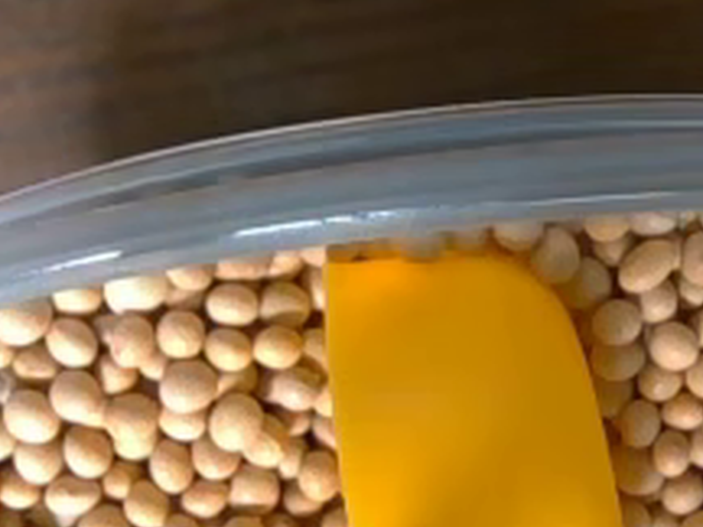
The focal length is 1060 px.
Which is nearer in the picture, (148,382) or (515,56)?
(148,382)

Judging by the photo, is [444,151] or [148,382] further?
[148,382]

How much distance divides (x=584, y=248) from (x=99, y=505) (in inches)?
2.86

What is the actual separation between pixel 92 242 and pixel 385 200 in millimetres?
33

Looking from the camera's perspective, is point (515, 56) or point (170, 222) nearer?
point (170, 222)

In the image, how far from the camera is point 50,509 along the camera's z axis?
5.79 inches

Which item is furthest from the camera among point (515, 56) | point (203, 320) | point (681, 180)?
point (515, 56)

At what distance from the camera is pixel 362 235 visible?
11.9cm

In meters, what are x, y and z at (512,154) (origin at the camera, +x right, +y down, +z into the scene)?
(0.018, -0.012, 0.116)

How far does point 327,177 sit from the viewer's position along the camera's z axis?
0.388 ft

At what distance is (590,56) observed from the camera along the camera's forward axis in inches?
6.93

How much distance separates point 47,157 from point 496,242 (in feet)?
0.305

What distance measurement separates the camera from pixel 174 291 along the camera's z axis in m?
0.137

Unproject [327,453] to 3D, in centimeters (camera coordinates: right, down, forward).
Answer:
(-0.3, 2.5, 14.2)

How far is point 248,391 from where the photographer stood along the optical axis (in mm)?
142

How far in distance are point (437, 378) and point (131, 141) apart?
0.086 metres

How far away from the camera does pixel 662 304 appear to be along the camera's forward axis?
134 millimetres

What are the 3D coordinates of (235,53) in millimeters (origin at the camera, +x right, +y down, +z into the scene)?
(-19, -35, 184)

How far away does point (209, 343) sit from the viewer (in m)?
0.139

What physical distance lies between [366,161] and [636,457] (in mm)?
57

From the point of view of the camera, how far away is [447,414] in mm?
129

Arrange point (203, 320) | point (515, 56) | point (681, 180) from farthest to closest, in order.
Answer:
point (515, 56) → point (203, 320) → point (681, 180)

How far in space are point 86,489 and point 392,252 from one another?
0.052 m
